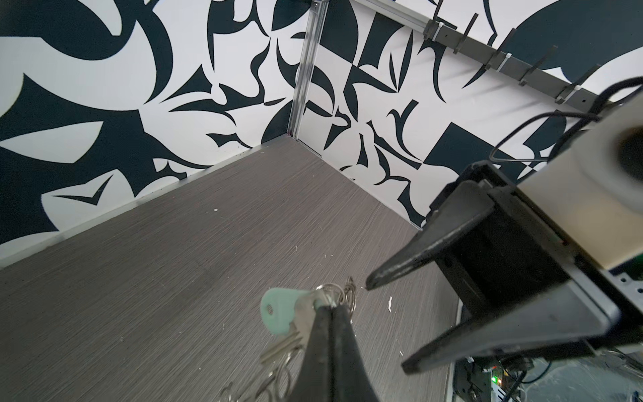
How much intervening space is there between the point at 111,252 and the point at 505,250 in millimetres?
583

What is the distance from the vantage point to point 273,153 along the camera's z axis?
29.60 inches

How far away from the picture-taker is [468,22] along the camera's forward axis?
0.505m

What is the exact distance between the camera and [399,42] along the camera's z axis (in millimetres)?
596

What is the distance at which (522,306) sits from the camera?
0.097m

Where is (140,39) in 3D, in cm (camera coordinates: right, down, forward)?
(-32.0, -23.9, 37.6)

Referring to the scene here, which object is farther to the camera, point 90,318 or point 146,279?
point 146,279

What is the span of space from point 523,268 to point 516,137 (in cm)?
58.4

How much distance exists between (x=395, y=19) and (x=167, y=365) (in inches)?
31.47

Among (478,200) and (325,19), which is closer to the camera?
(478,200)

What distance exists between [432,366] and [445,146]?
25.54 inches

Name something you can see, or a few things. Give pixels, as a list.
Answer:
- keys (277, 311)
- keyring (342, 290)

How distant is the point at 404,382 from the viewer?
41.8cm

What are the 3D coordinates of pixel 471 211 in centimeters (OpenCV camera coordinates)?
(7.7, 1.0, 12.2)

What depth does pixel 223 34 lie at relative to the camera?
1.596 feet

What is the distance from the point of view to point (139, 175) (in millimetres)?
492

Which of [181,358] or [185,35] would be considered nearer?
[181,358]

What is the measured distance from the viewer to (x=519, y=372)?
0.412 metres
